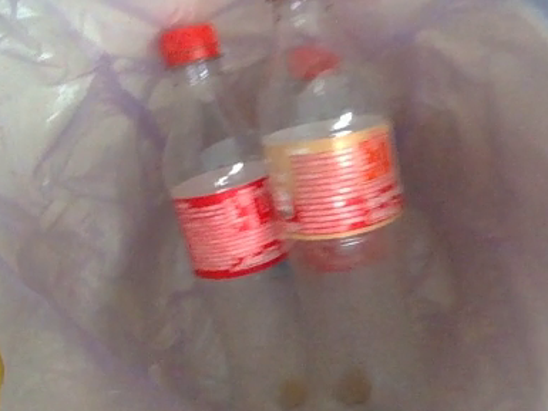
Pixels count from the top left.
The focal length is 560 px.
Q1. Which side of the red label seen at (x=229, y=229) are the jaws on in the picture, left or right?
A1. right

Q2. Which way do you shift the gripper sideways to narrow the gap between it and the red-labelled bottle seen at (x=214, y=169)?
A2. left

